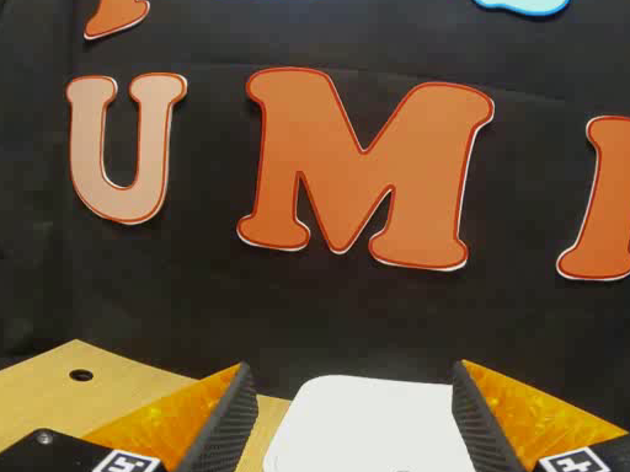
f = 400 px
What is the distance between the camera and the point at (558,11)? 40cm
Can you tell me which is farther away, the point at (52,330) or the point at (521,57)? the point at (52,330)
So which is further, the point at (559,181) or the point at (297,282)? the point at (297,282)
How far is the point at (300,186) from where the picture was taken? 58cm
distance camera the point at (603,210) 48cm
